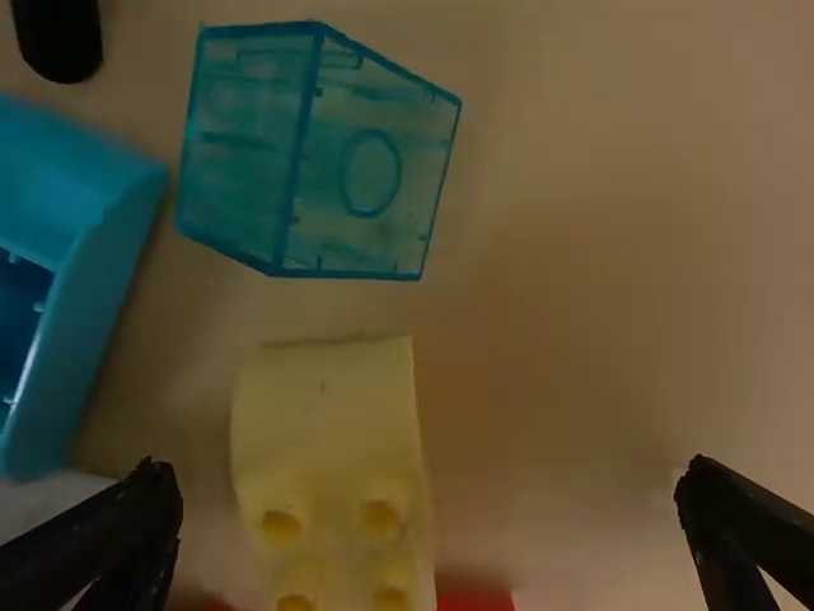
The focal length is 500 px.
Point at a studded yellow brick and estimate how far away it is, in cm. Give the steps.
Location: (328, 427)
Endpoints: (234, 488), (426, 472)
Span in pixels = sqrt((426 - 234)**2 + (488 - 472)**2) = 193 px
Actual span ~ 3.6 cm
Depth = focal length * actual span / span in pixels = 500 * 3.6 / 193 = 9.3 cm
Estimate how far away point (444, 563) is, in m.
0.111
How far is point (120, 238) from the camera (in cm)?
8.6
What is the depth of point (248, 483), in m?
0.092
